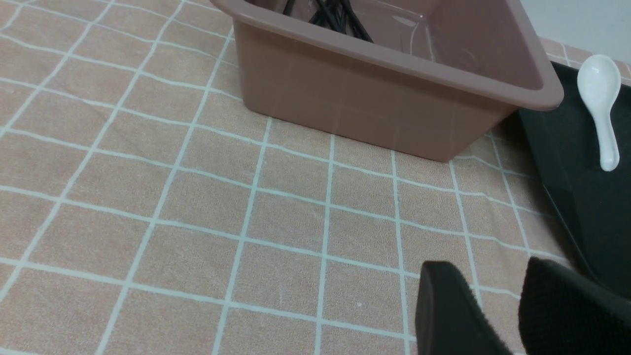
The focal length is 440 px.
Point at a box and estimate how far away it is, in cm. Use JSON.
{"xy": [369, 108], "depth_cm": 27.8}
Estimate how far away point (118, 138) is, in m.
0.256
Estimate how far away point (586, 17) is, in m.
0.493
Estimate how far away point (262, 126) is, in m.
0.300
